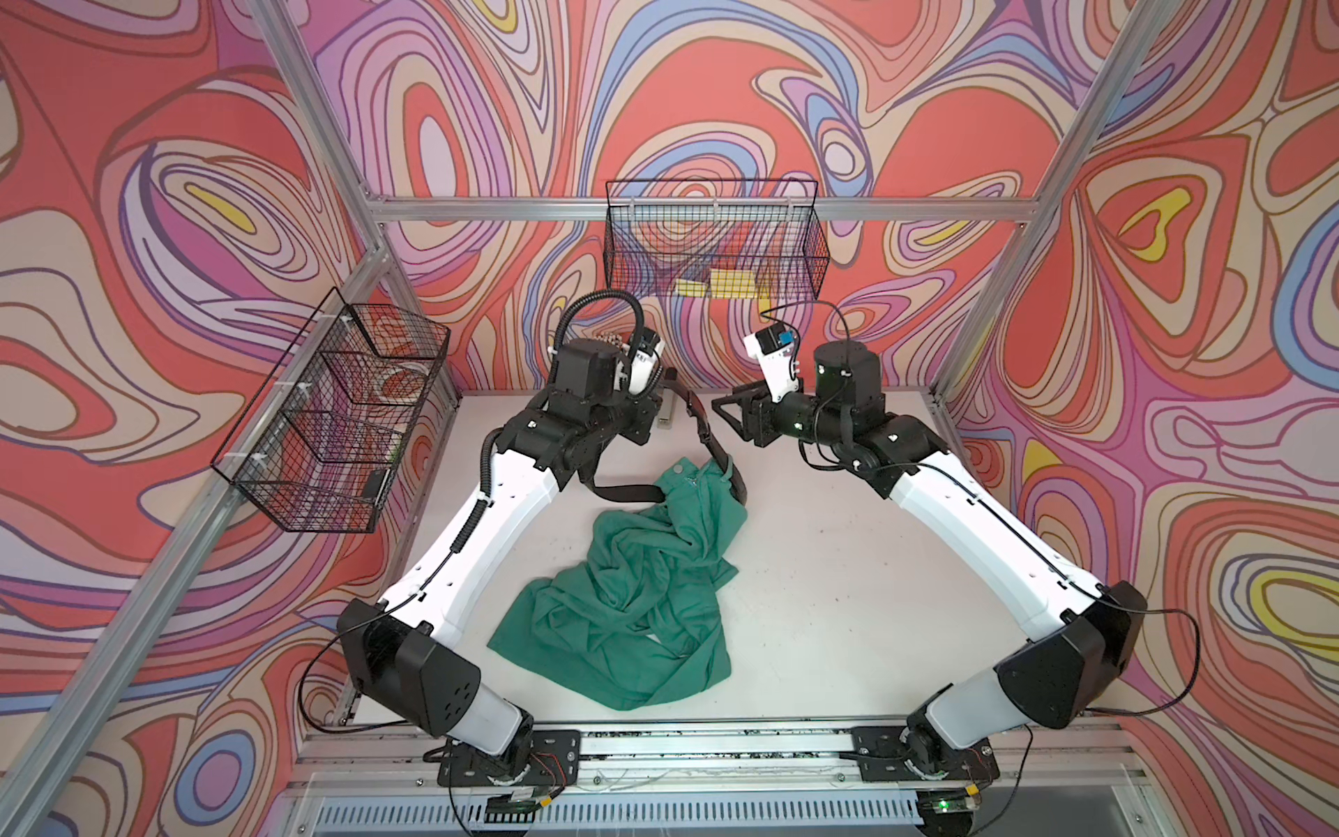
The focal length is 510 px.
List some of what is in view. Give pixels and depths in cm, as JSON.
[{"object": "yellow sticky note pad", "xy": [729, 287], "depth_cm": 85.3}]
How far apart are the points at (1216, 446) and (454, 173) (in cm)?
117.5
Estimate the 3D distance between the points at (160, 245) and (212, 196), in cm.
10.7
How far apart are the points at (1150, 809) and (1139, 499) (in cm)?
43.5
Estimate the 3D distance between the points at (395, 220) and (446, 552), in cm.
76.6
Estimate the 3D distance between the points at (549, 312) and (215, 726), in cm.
84.1
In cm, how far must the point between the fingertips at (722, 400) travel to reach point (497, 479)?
35.2
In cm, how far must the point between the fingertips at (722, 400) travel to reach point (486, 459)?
35.3
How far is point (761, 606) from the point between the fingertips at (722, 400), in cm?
39.4
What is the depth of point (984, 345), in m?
1.12
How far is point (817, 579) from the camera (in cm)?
92.6
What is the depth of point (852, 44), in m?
0.77
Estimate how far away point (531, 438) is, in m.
0.52
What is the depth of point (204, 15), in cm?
61.4
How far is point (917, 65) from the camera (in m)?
0.78
